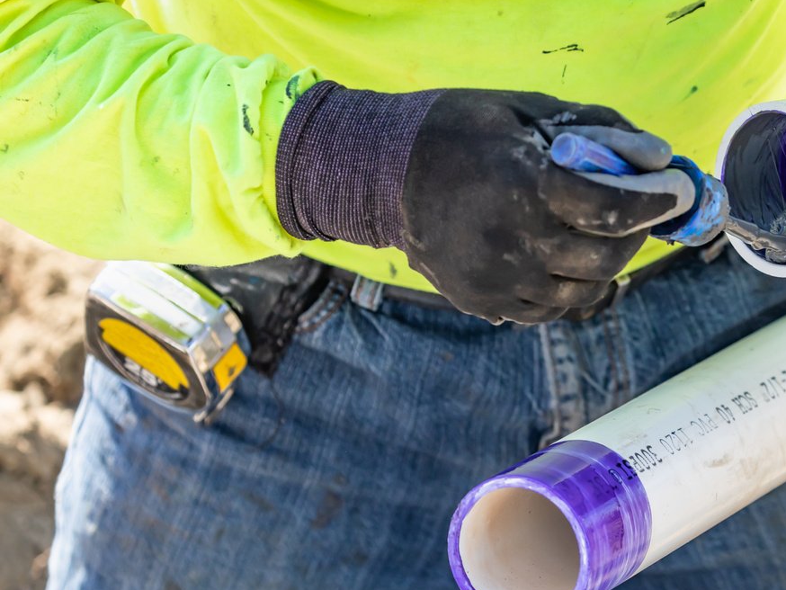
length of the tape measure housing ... 3.7 inches
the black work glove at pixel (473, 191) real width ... 3.6 inches
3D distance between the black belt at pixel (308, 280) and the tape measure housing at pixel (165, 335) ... 3.1 inches
